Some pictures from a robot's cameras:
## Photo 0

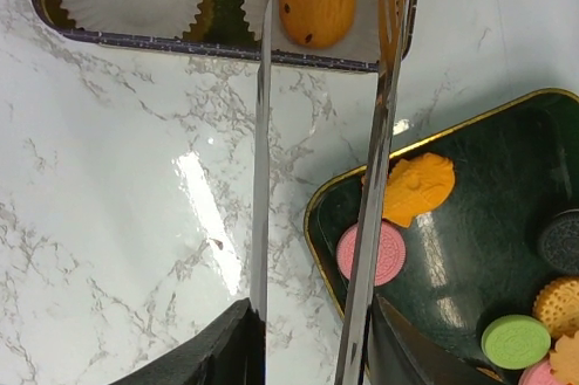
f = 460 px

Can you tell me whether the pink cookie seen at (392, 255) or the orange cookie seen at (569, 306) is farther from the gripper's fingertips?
the orange cookie
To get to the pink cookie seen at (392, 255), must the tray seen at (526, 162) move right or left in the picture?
left
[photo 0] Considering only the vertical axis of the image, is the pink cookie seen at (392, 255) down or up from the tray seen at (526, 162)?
down
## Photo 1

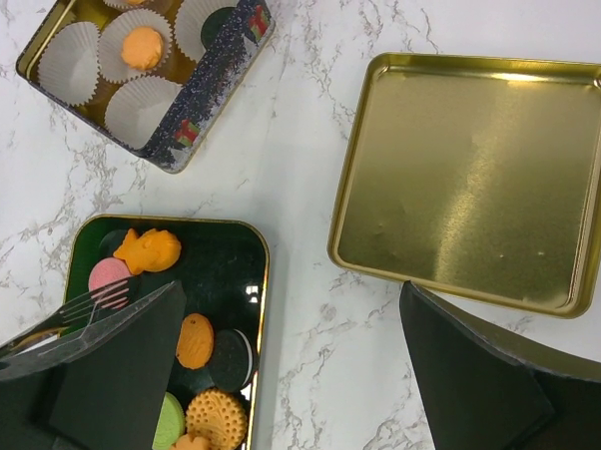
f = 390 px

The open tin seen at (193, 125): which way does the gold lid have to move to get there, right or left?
left
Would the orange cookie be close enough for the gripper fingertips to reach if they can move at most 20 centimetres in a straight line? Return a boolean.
false
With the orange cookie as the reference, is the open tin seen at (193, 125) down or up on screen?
down
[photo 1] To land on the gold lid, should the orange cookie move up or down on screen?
down
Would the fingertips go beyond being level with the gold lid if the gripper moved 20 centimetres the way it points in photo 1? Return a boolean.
true
